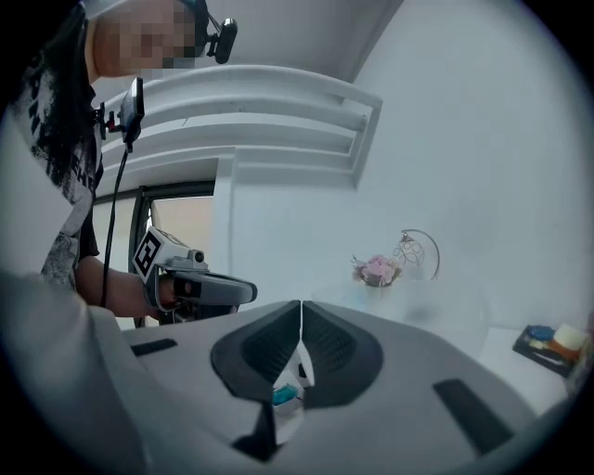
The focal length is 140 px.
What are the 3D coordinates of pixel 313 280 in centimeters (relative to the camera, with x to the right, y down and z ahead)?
(8.4, 29.8, 86.2)

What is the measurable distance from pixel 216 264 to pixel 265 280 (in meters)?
0.301

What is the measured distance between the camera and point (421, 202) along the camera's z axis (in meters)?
0.532

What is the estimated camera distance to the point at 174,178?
92.6 centimetres

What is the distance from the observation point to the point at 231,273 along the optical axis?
76.4cm

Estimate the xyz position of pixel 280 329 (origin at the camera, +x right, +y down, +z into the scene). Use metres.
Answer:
(-0.012, 0.060, 0.077)

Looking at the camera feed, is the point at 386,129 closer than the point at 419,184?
No

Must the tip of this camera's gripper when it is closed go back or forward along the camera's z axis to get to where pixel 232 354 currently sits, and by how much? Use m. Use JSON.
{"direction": "back", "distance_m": 0.067}

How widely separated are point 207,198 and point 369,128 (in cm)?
146.4

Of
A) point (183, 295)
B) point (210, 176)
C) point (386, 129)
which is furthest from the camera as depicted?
point (210, 176)

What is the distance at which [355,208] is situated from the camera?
1.031 m

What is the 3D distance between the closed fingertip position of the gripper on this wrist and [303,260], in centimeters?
77.6

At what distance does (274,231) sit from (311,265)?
32.1cm

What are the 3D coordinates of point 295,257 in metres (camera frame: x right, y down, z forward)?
(-0.028, 0.148, 0.866)

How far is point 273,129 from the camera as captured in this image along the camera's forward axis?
0.900m

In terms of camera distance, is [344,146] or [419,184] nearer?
[419,184]

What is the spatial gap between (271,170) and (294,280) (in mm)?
771

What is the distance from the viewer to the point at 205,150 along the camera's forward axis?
0.815 m

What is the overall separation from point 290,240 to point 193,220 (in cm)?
96.8

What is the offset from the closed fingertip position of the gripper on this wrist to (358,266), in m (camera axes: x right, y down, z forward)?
(0.168, 0.038, 0.257)

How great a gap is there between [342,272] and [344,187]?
642 millimetres

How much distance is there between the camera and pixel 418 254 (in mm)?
451

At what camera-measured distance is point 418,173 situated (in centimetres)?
53.2

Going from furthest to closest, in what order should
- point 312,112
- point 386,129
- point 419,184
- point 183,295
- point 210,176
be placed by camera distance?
point 210,176, point 312,112, point 386,129, point 419,184, point 183,295

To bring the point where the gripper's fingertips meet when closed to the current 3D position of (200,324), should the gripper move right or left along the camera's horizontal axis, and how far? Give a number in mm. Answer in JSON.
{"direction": "left", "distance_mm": 44}

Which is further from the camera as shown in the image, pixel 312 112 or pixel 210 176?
pixel 210 176

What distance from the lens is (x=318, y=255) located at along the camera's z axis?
0.901 meters
